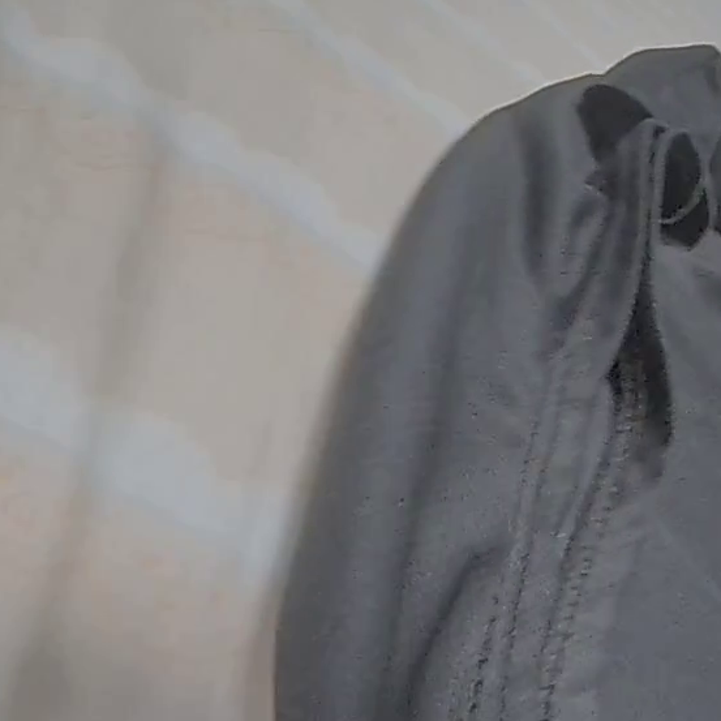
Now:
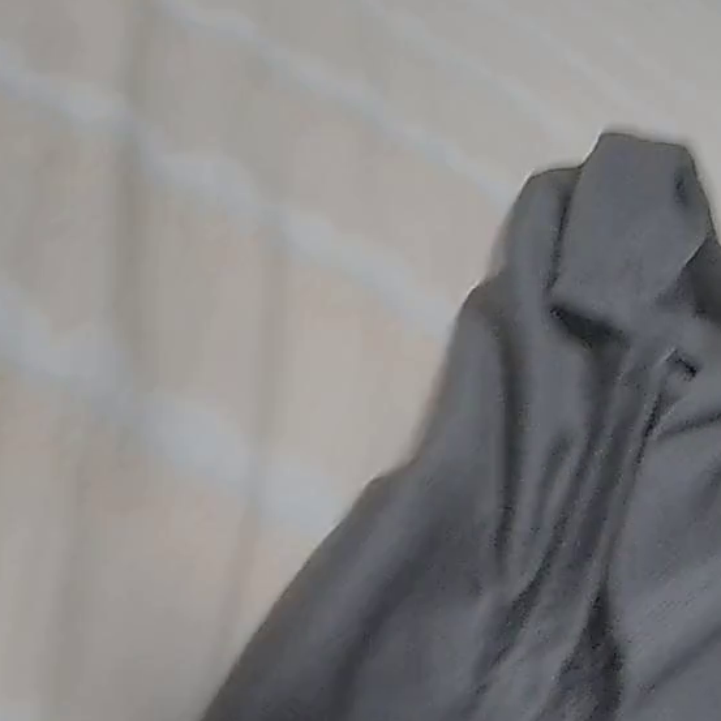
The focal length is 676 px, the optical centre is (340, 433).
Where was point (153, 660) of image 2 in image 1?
out of view
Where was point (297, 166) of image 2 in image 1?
[200, 65]
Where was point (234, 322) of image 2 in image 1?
[85, 237]
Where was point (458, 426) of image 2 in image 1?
[381, 391]
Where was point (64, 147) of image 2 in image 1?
out of view
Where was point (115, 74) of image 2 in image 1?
out of view
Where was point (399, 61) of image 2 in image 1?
out of view
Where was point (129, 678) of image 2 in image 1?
out of view
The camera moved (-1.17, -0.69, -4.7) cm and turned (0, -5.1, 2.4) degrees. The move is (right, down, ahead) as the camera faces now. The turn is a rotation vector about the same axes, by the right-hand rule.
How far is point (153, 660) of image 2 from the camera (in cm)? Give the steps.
Match in image 1: out of view, so can't triangulate
Depth ≈ 13.2 cm
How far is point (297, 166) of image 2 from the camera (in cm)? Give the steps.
Match in image 1: (200, 65)
Lens distortion: too large to triangulate
Depth ≈ 20.8 cm
